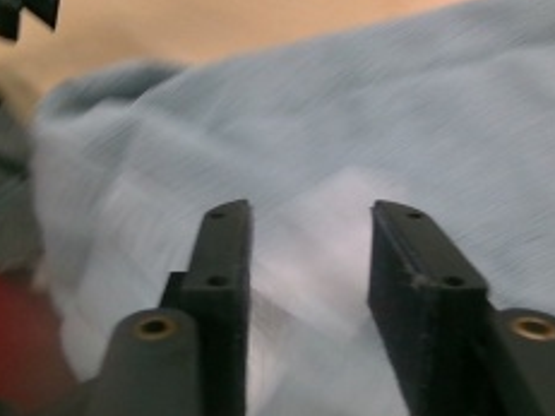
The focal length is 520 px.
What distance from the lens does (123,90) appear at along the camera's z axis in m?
0.344

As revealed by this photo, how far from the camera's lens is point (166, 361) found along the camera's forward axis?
0.062 meters

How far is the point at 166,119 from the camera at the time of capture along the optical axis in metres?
0.320

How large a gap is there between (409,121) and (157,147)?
14.4 centimetres

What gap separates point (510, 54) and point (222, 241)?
286 mm

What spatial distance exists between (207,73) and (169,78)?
0.027m

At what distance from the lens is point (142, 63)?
35.3 cm

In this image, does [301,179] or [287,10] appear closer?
[301,179]

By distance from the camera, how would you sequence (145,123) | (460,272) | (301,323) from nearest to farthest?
(460,272)
(301,323)
(145,123)

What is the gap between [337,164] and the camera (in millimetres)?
284

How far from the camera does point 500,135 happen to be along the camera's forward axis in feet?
0.900

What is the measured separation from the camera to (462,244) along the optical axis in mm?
236

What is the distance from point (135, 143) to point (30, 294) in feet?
0.346

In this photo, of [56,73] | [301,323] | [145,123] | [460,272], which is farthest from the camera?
[56,73]

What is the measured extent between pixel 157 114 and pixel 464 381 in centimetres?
27.6

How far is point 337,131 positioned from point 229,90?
0.078 metres

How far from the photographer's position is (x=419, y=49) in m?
0.329

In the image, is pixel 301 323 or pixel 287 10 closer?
pixel 301 323

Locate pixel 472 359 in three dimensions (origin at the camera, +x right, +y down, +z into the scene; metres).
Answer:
(0.028, 0.022, 0.075)

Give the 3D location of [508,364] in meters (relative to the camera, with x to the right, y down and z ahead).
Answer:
(0.028, 0.019, 0.064)

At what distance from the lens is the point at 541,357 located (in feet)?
0.208

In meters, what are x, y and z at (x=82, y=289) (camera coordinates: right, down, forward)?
(-0.101, 0.042, 0.269)

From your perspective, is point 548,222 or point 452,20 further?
point 452,20
